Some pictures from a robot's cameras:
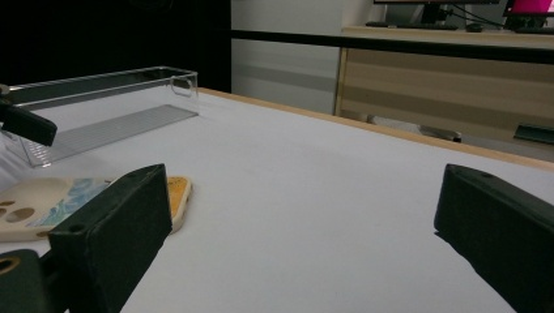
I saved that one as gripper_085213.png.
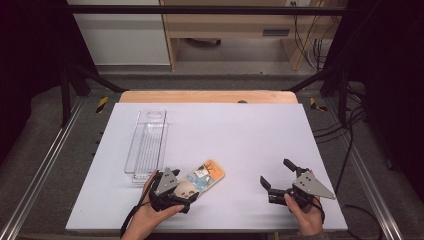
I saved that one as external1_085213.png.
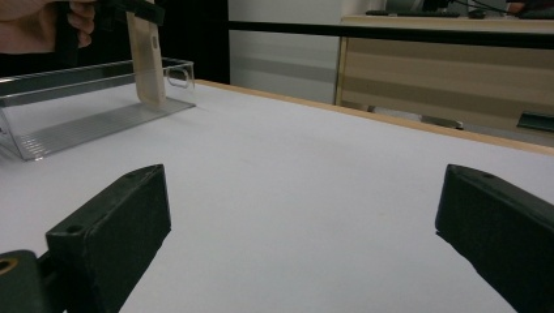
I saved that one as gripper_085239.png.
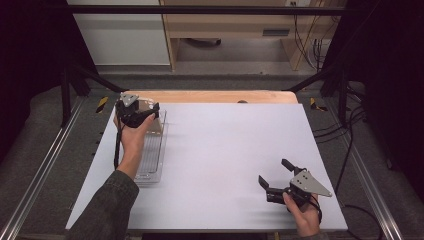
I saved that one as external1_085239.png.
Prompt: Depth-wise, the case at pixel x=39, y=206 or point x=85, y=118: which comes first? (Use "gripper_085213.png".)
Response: Depth-wise, of the case at pixel x=39, y=206 and point x=85, y=118, the nearer is the case at pixel x=39, y=206.

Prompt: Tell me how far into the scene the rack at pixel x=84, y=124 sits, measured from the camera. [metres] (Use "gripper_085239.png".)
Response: The distance from the camera to the rack at pixel x=84, y=124 is 0.357 m.

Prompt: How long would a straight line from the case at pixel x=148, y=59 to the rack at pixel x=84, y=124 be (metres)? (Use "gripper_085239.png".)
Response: In the real scene, the case at pixel x=148, y=59 and the rack at pixel x=84, y=124 are separated by 0.138 m, point to point.

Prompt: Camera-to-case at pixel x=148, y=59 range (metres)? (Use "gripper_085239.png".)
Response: The camera depth at the case at pixel x=148, y=59 is 0.429 m.

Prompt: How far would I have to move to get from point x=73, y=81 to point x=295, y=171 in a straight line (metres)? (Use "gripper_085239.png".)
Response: A string stretched from point x=73, y=81 to point x=295, y=171 would measure 0.355 m.

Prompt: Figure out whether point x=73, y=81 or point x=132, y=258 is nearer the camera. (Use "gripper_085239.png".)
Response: Of point x=132, y=258 and point x=73, y=81, the shallower in depth is point x=132, y=258.

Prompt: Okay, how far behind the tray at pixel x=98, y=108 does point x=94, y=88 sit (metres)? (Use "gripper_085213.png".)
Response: Seen from the camera, point x=94, y=88 lies further off than the tray at pixel x=98, y=108 by about 0.069 m.

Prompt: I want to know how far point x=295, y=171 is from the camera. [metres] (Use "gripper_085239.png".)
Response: Relative to the camera, point x=295, y=171 sits at a depth of 0.300 m.

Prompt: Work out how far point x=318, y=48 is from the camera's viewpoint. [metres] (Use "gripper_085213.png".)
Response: Point x=318, y=48 has a depth from the camera of 1.528 m.

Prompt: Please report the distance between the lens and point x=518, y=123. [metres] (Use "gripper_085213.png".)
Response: From the lens, point x=518, y=123 is about 1.191 m away.

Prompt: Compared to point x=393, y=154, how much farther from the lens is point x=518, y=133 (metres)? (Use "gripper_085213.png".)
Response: Seen from the camera, point x=518, y=133 lies further off than point x=393, y=154 by about 0.824 m.

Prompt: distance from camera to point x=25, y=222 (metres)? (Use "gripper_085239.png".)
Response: Point x=25, y=222 lies at roughly 0.226 m from the camera.

